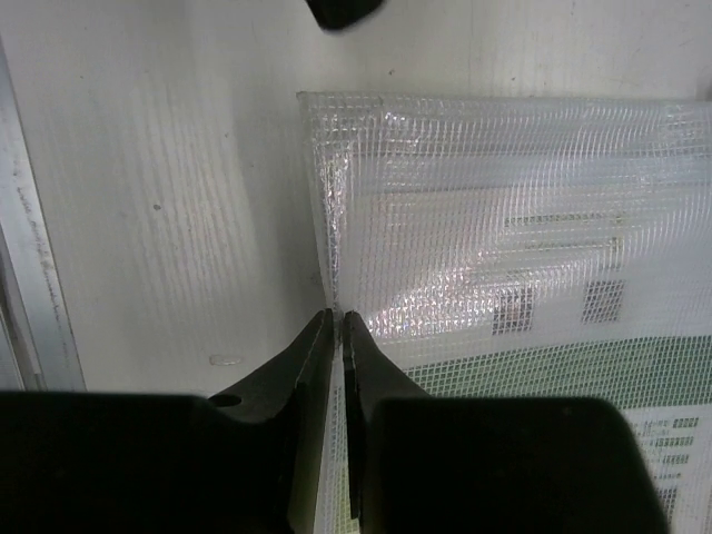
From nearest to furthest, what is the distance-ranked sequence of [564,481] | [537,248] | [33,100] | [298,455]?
[564,481]
[298,455]
[33,100]
[537,248]

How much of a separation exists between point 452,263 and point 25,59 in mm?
171

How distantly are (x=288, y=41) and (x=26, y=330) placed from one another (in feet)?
0.494

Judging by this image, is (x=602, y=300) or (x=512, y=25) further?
(x=602, y=300)

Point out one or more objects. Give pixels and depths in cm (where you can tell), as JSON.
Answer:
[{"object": "mesh pouch", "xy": [512, 223]}, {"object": "desk", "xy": [168, 167], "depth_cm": 16.2}]

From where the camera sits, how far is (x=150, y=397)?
34mm

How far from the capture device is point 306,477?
85 millimetres

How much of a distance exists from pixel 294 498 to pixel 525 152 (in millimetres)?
156

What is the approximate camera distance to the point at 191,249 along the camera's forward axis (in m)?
0.170

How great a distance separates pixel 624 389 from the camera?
21.4cm

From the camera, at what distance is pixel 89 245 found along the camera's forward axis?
165 millimetres

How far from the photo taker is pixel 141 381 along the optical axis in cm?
18.1

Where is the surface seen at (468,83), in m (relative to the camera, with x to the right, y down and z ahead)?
(0.044, -0.074, 0.169)

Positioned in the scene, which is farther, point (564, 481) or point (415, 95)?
point (415, 95)

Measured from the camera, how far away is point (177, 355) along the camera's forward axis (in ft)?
0.591

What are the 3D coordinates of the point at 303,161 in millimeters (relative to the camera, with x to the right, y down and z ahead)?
(-20, -43, 168)

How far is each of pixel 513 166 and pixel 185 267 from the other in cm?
13.7

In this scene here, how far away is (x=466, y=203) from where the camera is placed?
6.92 inches
